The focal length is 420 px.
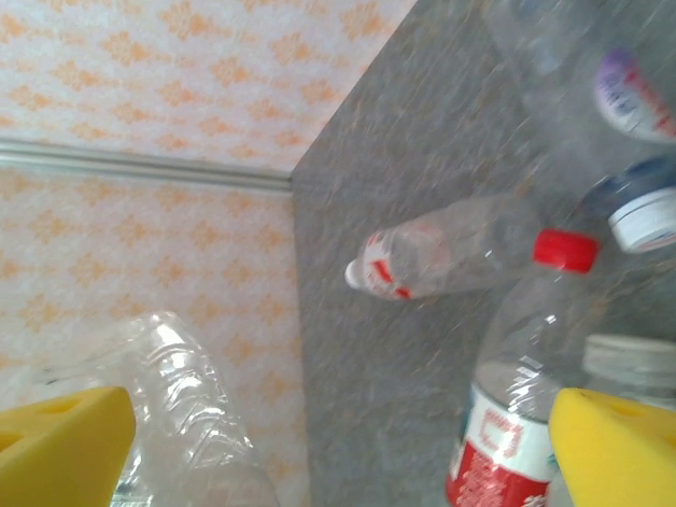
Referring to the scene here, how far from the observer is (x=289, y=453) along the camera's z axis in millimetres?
761

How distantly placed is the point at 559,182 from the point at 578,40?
9.0cm

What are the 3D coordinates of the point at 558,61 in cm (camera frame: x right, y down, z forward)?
(12.1, -10.5, 22.6)

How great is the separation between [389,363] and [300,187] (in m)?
0.40

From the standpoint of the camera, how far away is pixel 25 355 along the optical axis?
2.088 ft

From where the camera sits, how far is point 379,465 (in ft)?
1.57

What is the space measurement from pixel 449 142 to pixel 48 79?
20.44 inches

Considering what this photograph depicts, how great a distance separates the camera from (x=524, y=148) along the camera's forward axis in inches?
12.01

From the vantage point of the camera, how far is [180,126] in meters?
0.67

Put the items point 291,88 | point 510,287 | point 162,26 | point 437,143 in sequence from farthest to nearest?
point 291,88, point 162,26, point 437,143, point 510,287

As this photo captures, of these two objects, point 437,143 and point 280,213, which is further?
point 280,213

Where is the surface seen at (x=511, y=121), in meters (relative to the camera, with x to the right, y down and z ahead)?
(0.132, -0.101, 0.316)

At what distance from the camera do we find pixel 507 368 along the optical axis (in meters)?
0.24

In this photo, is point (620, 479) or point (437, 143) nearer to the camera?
point (620, 479)

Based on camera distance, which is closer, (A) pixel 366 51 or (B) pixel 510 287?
(B) pixel 510 287

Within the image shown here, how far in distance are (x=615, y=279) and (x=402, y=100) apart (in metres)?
0.30

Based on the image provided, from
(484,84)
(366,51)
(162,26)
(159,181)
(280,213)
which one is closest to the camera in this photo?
(484,84)

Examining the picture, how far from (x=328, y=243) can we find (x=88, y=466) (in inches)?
22.06

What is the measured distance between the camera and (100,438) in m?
0.08

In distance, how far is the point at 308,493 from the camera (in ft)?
2.48

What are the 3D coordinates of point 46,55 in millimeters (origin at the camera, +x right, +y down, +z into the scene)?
(-351, -239, 501)

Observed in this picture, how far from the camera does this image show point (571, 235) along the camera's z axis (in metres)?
0.23

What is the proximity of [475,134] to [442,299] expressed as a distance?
149mm
